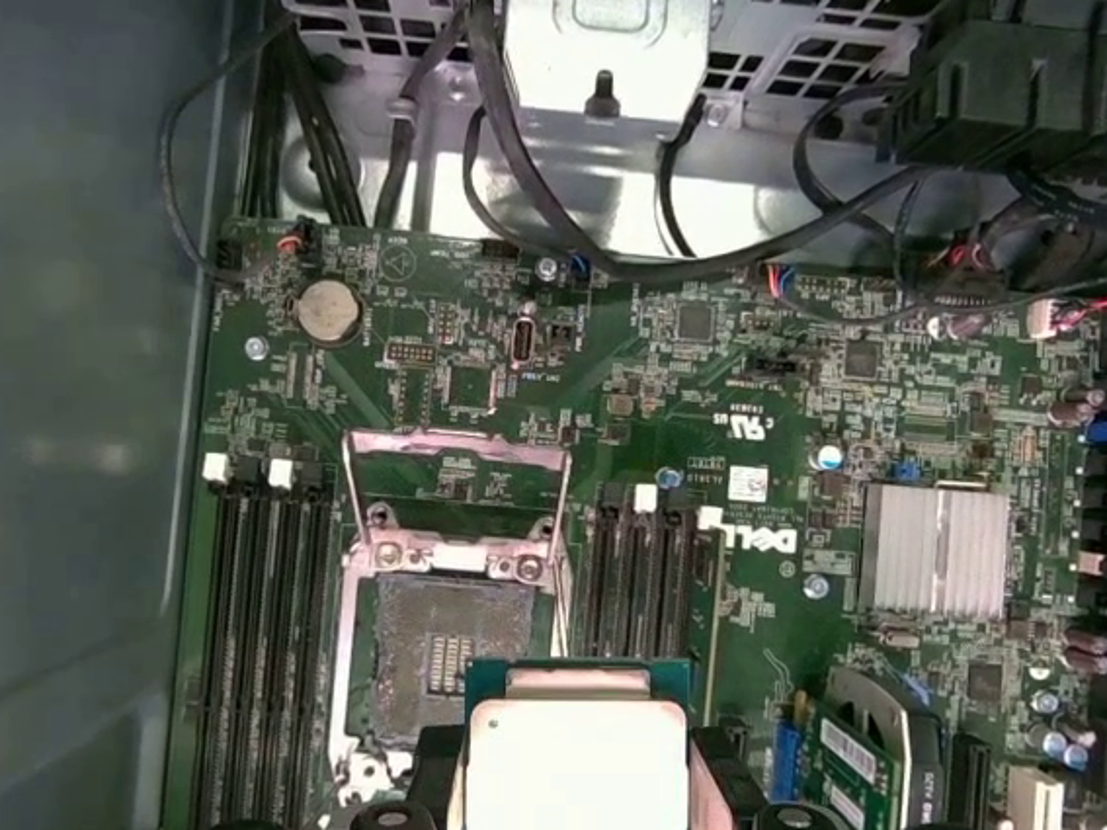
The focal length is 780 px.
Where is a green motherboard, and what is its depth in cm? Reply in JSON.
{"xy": [737, 424], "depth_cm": 26.2}
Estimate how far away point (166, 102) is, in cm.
22.1
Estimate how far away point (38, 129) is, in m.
0.17
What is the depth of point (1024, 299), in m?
0.26
